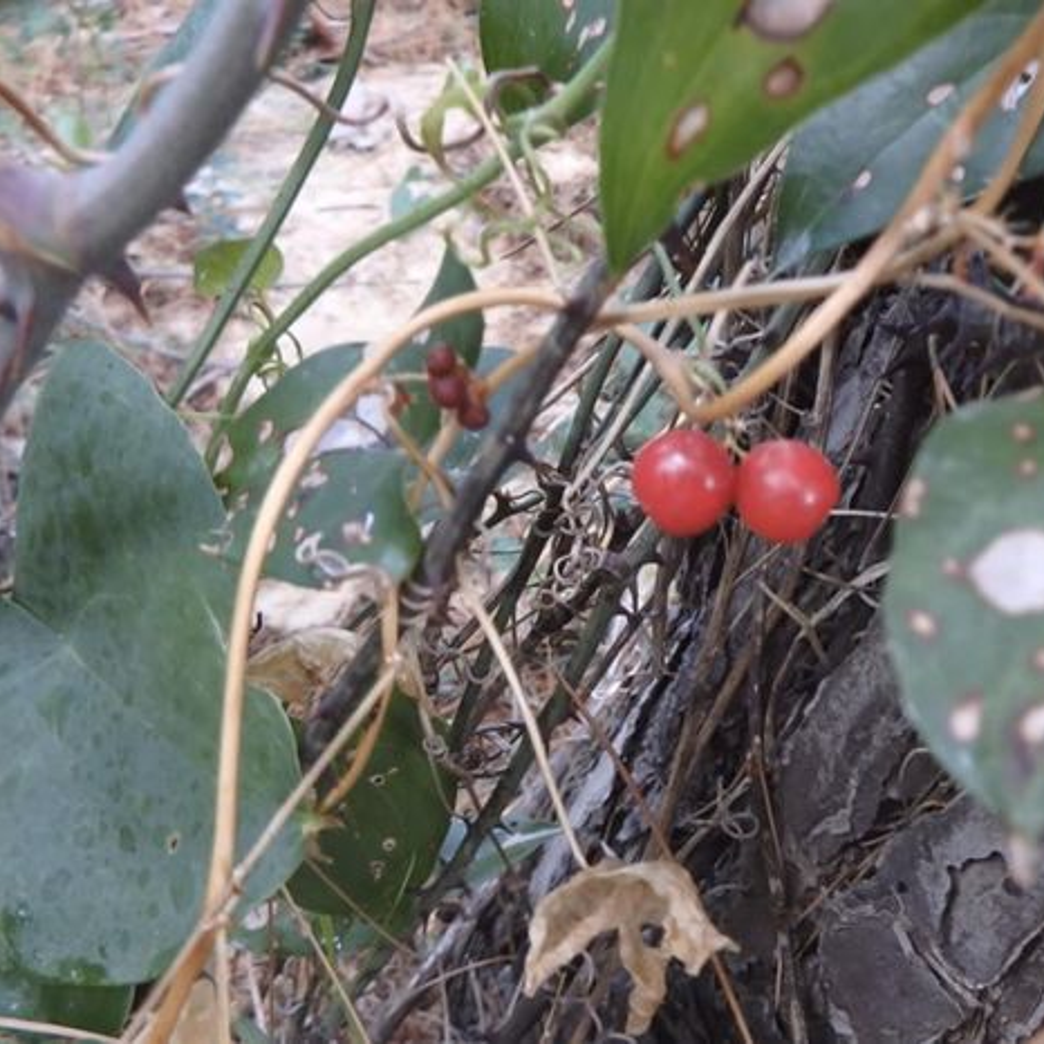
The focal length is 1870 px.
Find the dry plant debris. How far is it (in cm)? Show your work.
Position in the image: (628, 921)
Edges: (532, 928), (722, 933)
Size in the image = √((722 − 532)² + (933 − 928)²) = 190 px
Physical size ≈ 1.7 cm
Distance from the camera = focal length × physical size / size in the image = 1870 × 1.7 / 190 = 16.7 cm
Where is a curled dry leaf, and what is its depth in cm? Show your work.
Position in the image: (301, 664)
Edges: (252, 684), (357, 639)
Size in the image = √((357 − 252)² + (684 − 639)²) = 114 px
Physical size ≈ 1.3 cm
Distance from the camera = focal length × physical size / size in the image = 1870 × 1.3 / 114 = 21.3 cm
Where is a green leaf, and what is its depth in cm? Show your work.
Position in the image: (57, 709)
Edges: (3, 964), (124, 364)
Size in the image = √((124 − 3)² + (964 − 364)²) = 612 px
Physical size ≈ 5.7 cm
Distance from the camera = focal length × physical size / size in the image = 1870 × 5.7 / 612 = 17.4 cm
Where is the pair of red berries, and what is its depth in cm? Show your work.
Position in the image: (718, 485)
Edges: (635, 478), (836, 496)
Size in the image = √((836 − 635)² + (496 − 478)²) = 202 px
Physical size ≈ 1.7 cm
Distance from the camera = focal length × physical size / size in the image = 1870 × 1.7 / 202 = 15.7 cm
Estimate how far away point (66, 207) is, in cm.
14.6
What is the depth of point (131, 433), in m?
0.17
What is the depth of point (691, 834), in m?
0.23
